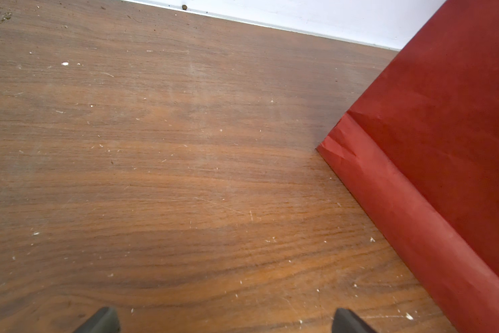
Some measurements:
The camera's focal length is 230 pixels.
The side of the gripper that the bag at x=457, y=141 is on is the right.
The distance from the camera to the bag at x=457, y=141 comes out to 15.4 cm.
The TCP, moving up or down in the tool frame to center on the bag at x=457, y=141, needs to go 3.8 cm up.
